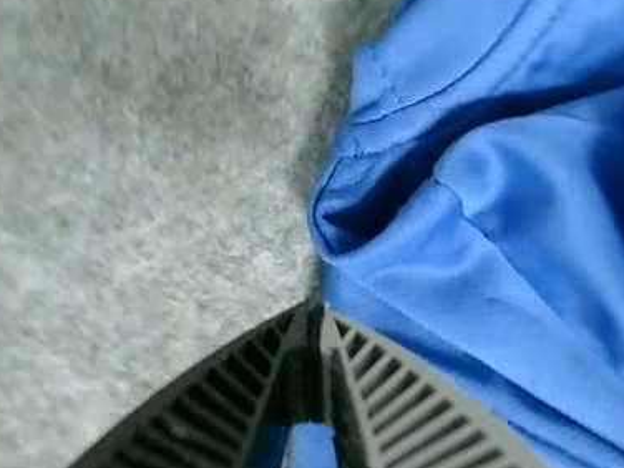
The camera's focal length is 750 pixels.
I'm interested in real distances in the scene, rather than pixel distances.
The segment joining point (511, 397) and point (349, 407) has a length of 83 millimeters.
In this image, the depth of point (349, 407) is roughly 104 millimeters.
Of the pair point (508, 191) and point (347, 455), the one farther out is point (508, 191).
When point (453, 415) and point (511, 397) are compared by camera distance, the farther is point (511, 397).
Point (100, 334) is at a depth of 181 millimeters.
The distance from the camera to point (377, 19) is 188 millimeters.
